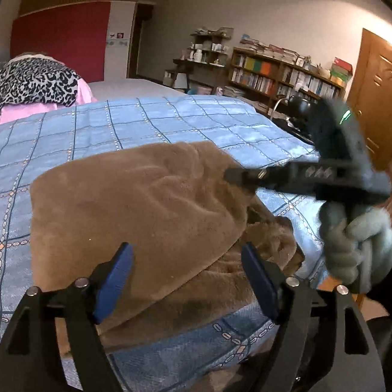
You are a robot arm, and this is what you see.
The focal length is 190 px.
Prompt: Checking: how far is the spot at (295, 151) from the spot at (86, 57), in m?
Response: About 3.501 m apart.

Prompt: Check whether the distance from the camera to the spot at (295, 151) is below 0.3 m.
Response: no

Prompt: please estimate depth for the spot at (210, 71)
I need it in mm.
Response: Somewhere near 2726 mm.

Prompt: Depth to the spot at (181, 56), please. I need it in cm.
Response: I'd estimate 294.5 cm.

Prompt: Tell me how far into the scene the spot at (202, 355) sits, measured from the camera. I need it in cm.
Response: I'd estimate 13.6 cm.

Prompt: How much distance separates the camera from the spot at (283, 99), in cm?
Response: It's 160.1 cm away.

